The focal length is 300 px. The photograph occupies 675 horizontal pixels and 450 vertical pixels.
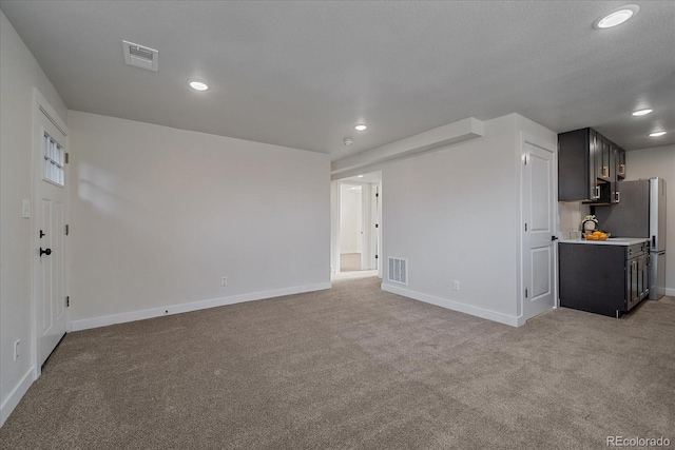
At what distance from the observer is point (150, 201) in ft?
12.4

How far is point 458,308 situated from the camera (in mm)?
4016

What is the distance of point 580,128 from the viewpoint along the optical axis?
12.9 feet

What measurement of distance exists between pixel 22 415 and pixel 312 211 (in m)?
3.94

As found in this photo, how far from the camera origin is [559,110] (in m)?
3.31

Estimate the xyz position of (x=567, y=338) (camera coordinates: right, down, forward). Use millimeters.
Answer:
(2318, 1146, 3037)

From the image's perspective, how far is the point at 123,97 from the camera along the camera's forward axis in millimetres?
2979

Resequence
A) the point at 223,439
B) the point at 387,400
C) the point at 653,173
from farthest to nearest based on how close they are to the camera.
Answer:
the point at 653,173 > the point at 387,400 > the point at 223,439

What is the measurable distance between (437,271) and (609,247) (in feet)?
6.77

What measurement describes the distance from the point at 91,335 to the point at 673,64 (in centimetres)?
578

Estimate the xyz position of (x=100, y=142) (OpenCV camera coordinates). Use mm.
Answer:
(-2737, -951, 3490)

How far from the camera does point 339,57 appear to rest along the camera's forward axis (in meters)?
2.25

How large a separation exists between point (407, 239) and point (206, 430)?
3734 millimetres

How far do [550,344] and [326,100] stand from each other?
10.6ft

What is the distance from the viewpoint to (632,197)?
4.65 metres

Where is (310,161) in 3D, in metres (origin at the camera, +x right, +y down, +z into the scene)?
(-0.46, -1.09, 5.20)

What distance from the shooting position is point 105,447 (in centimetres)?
158

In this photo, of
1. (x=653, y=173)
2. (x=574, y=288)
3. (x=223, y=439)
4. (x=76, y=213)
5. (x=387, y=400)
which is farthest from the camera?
(x=653, y=173)

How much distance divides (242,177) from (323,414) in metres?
3.50

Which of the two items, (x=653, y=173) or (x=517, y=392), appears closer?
(x=517, y=392)

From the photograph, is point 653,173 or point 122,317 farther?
point 653,173

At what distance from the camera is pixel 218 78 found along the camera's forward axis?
259 centimetres

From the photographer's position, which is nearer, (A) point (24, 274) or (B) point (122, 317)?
(A) point (24, 274)
